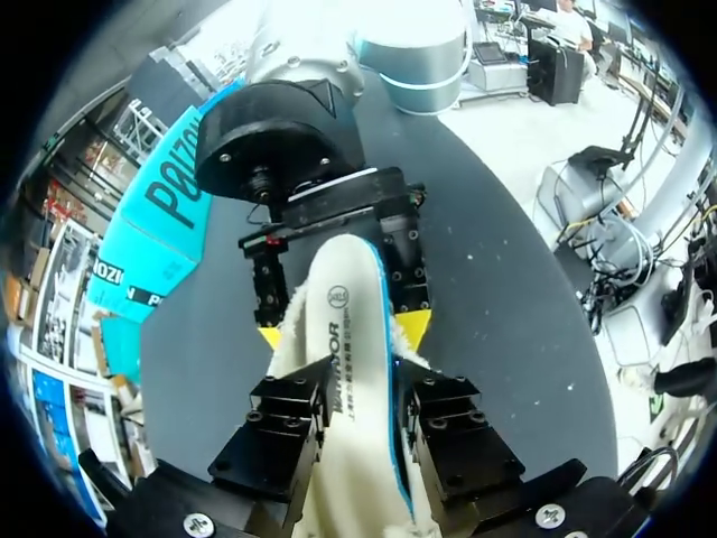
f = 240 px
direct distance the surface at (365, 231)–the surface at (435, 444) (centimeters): 17.4
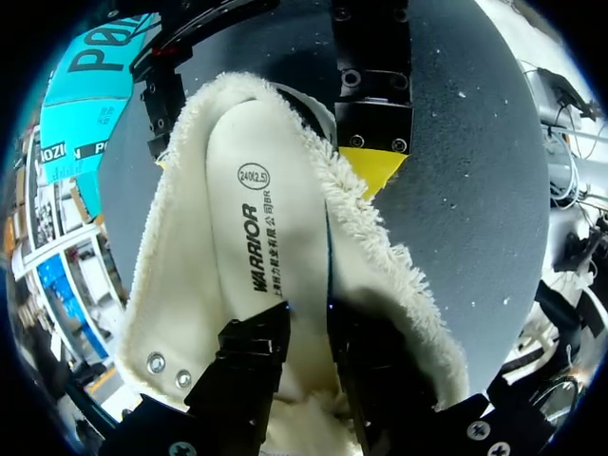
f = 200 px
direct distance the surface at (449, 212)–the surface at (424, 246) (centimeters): 2.2
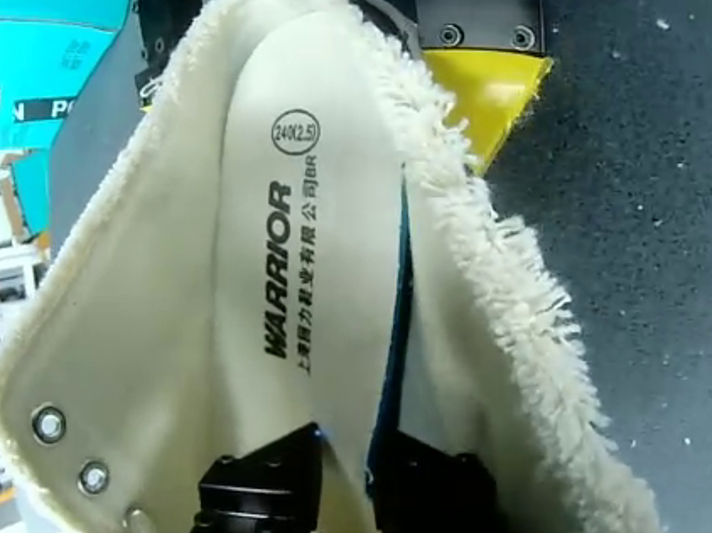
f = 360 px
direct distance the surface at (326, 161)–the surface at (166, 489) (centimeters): 11.0
